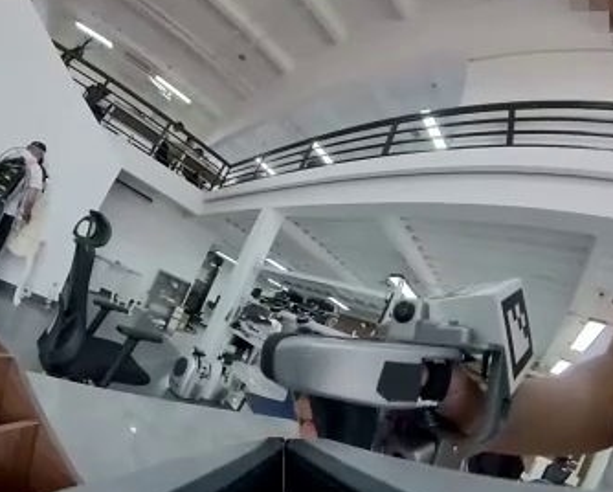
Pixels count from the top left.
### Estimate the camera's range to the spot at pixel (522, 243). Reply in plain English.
That's 8.0 ft.

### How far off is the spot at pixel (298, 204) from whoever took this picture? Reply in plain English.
That's 10.7 ft.

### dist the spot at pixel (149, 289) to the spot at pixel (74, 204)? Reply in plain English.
Looks like 8.5 ft.

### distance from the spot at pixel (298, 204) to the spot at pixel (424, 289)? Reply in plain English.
Straight line: 7.8 ft.

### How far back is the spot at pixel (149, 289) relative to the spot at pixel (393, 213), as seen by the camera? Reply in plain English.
Approximately 7.5 ft.

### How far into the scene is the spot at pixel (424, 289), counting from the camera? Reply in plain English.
Close to 13.4 ft.

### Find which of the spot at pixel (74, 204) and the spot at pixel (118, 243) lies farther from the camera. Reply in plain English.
That's the spot at pixel (118, 243).

